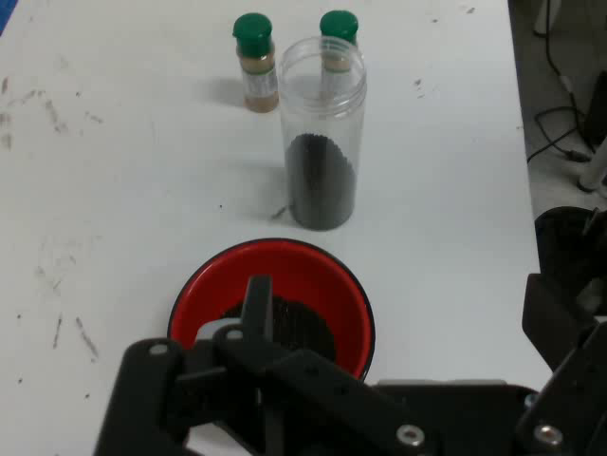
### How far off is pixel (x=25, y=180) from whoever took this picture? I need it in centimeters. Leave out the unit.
58.0

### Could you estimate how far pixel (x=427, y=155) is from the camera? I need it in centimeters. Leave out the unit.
57.9

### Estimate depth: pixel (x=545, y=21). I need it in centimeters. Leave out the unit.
142.5

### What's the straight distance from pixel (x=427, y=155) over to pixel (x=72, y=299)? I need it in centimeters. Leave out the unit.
36.3

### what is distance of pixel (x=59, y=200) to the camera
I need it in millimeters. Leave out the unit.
567

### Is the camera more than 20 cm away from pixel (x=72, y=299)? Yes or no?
Yes.

